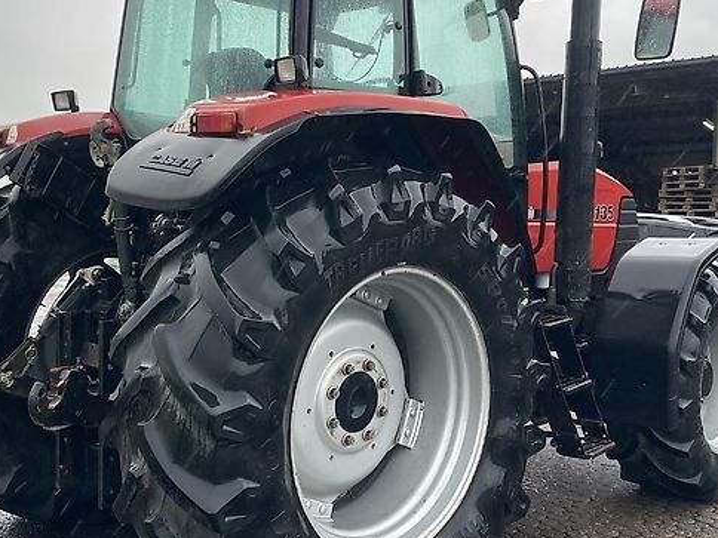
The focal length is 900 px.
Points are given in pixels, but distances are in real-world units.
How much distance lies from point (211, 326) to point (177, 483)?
387mm

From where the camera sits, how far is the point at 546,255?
3963 millimetres

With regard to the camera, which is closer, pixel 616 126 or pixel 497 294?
pixel 497 294

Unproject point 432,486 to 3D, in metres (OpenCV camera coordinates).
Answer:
(0.23, 0.69, 2.89)

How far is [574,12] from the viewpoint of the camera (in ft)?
12.4

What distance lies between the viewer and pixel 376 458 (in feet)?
9.35

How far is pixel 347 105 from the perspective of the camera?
2.49 m

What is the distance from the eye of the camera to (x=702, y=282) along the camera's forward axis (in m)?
4.06

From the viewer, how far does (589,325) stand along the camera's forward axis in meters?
4.00

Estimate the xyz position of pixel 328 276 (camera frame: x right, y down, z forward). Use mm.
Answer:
(-81, 19, 2372)

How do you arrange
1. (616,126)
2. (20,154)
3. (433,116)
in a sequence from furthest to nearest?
(616,126) > (20,154) > (433,116)

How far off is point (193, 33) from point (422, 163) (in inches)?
40.3

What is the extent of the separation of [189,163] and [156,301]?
361mm

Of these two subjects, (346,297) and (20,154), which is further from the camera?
(20,154)

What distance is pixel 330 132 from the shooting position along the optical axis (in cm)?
258

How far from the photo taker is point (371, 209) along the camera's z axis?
247cm

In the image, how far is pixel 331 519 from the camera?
280cm

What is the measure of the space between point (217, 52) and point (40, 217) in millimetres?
960

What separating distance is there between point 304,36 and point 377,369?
1.07 metres

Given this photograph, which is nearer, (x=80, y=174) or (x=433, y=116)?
(x=433, y=116)

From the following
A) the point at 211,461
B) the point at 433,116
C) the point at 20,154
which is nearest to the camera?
the point at 211,461

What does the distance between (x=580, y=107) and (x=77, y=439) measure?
2387 mm

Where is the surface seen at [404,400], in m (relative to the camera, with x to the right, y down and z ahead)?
(0.15, 0.43, 2.96)
